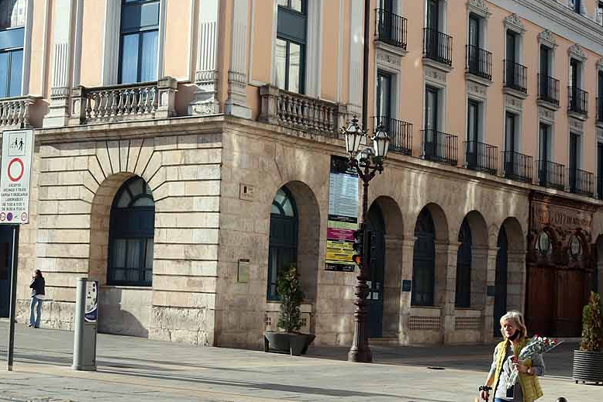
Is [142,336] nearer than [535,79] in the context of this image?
Yes

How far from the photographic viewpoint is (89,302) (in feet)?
61.4

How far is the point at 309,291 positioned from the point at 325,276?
0.64 meters

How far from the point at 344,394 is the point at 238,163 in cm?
1015

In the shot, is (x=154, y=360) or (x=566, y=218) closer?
(x=154, y=360)

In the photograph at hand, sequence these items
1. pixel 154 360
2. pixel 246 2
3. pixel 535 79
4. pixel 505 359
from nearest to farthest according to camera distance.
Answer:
pixel 505 359, pixel 154 360, pixel 246 2, pixel 535 79

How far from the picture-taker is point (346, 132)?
26547 mm

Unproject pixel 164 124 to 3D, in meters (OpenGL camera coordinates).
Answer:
(-3.53, 1.98, -27.22)

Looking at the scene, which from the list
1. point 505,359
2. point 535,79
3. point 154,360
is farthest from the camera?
point 535,79

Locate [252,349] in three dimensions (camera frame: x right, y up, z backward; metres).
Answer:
(-1.25, -3.78, -26.92)

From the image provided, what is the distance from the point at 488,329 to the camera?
37655 millimetres

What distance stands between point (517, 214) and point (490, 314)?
4.04 meters

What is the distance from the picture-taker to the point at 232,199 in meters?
26.6

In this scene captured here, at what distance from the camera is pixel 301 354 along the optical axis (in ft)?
85.1

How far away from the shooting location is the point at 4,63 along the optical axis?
106 ft

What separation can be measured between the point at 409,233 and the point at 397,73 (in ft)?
16.4

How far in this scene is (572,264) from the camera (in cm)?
4313

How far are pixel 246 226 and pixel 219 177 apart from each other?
154 cm

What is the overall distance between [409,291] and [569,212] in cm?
1198

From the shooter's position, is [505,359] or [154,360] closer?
[505,359]

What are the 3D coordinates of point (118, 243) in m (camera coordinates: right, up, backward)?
(-5.08, -1.18, -29.16)

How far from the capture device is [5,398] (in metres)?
14.8

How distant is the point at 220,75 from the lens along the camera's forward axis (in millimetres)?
26901
